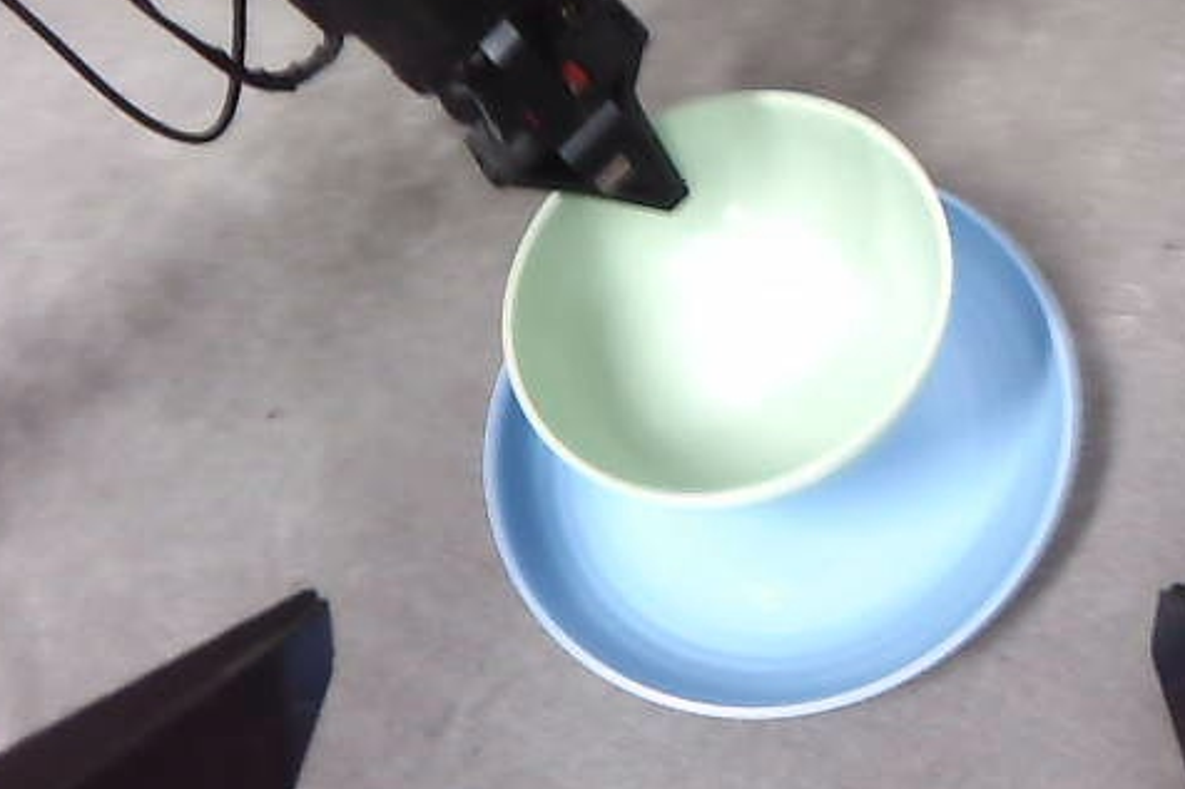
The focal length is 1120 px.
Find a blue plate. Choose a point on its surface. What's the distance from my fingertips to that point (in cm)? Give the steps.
Where the fingertips would meet: pixel (750, 625), depth: about 12.3 cm
Blue plate: pixel (807, 601), depth: about 36.3 cm
Forward = object depth - fingertip depth = 36.3 - 12.3 = 24.0 cm
Right of the fingertips: about 2.0 cm
Down from the fingertips: about 5.0 cm
Distance = sqrt(forward^2 + right^2 + down^2) = sqrt(24.0^2 + 2.0^2 + 5.0^2) = 24.6 cm
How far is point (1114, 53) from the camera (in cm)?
43.4
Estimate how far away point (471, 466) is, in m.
0.419
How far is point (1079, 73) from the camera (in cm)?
43.4
